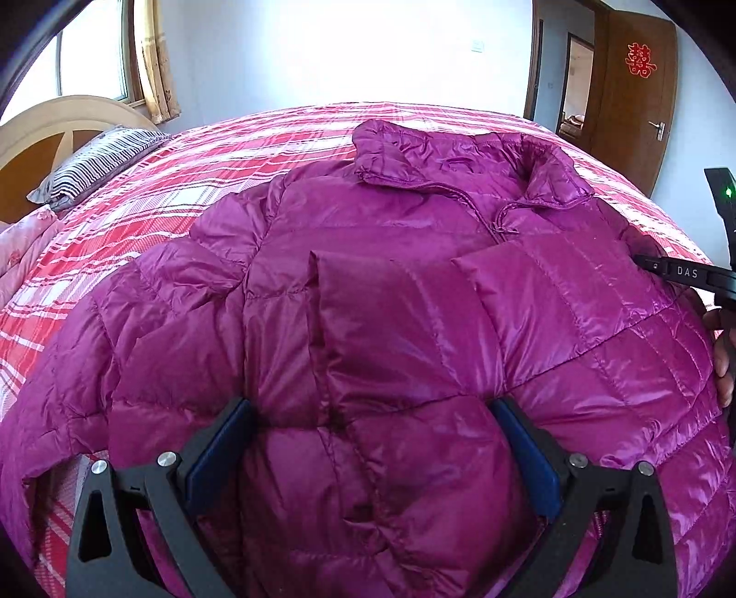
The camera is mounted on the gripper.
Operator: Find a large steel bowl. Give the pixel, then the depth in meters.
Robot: I can't find the large steel bowl in this picture.
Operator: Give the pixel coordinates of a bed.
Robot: (193, 184)
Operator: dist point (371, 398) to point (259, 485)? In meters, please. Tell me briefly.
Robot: Just about 0.051 meters.
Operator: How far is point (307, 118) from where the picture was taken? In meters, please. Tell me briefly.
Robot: Around 0.585 meters.
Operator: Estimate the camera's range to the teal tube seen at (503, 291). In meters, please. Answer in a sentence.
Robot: I can't tell, because I don't see any teal tube.
